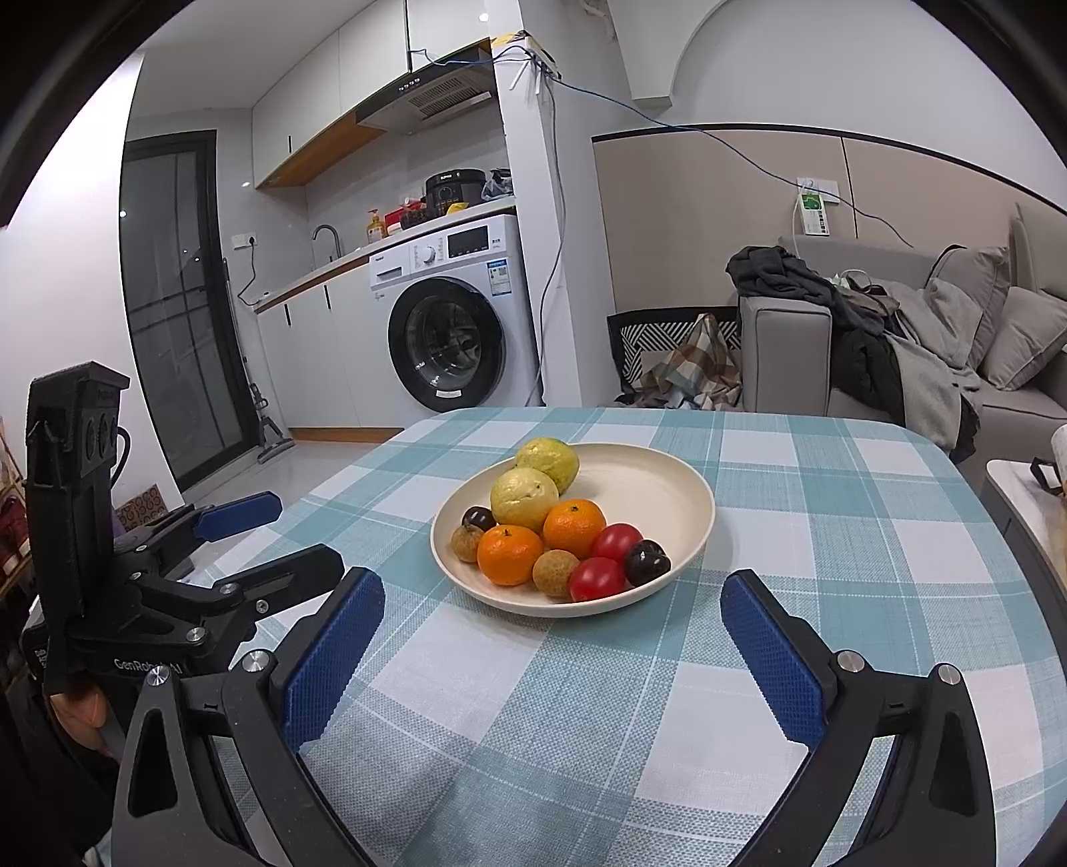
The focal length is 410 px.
How wide is the red tomato located at (598, 576), for grasping purposes (inches)? A rough figure will do. Write numbers in words.
Answer:
one inch
Could you figure out which of the dark fruit located at (646, 561) and the plate is farther away?
Answer:
the plate
What's the camera's distance to the small brown fruit located at (553, 567) (inches)? A rough figure will do. Write numbers in words.
Answer:
nine inches
